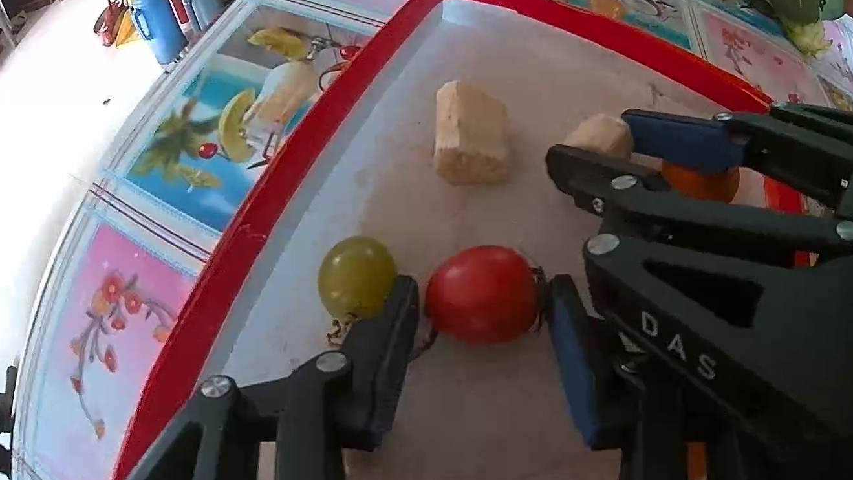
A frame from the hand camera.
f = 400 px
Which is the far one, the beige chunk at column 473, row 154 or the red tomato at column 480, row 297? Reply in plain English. Of the beige chunk at column 473, row 154 and the red tomato at column 480, row 297, the more distant from the viewpoint is the beige chunk.
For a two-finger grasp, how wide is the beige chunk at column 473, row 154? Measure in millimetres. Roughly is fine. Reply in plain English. The width across the beige chunk at column 473, row 154 works out to 26 mm.
